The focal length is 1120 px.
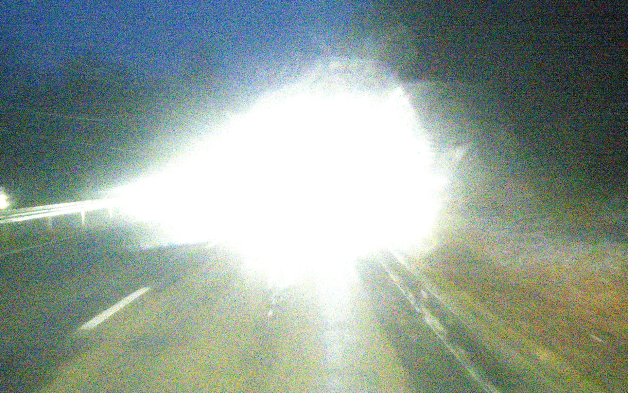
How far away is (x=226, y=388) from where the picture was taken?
8.25m

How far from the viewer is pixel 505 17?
36.3m

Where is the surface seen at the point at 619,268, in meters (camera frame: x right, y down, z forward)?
(3.42, 0.83, 12.43)

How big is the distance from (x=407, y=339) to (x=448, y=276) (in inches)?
201

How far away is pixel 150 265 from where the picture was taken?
18874 millimetres

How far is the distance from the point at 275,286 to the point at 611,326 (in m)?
6.48

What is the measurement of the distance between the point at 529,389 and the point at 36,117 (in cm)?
7029

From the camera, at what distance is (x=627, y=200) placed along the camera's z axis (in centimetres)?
2173

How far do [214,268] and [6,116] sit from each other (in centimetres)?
6137

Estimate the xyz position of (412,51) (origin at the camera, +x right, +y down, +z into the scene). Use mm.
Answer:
(4812, -6652, 53361)

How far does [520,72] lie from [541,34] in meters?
1.45

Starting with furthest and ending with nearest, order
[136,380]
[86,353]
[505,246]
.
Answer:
[505,246]
[86,353]
[136,380]

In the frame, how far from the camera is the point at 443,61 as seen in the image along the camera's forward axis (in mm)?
46073

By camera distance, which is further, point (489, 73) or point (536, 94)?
point (489, 73)

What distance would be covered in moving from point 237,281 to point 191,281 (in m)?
0.68

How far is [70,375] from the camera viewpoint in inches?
345

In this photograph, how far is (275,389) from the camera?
27.0ft

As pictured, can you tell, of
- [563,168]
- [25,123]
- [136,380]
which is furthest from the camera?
[25,123]

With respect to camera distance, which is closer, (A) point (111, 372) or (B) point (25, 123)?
(A) point (111, 372)

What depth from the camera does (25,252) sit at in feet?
72.3

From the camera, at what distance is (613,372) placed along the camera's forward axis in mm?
8006

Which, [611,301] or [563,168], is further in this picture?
[563,168]

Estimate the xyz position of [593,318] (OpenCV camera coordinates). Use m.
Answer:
(2.72, 1.21, 10.83)
